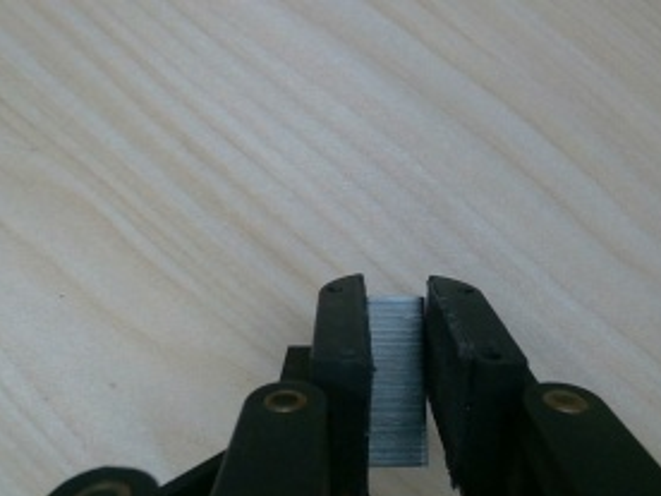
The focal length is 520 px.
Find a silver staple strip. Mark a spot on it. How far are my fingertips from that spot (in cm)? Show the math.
Where the fingertips would meet: at (392, 317), depth: about 11.2 cm
Silver staple strip: at (396, 310), depth: about 9.8 cm
Ahead = object depth - fingertip depth = 9.8 - 11.2 = -1.4 cm
Right of the fingertips: about 0.0 cm
Down from the fingertips: about -0.2 cm
Straight-line distance = sqrt(ahead^2 + right^2 + down^2) = sqrt((-1.4)^2 + 0.0^2 + (-0.2)^2) = 1.4 cm
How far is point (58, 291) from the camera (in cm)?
13.1
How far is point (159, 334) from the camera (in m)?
0.130
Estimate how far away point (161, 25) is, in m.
0.144
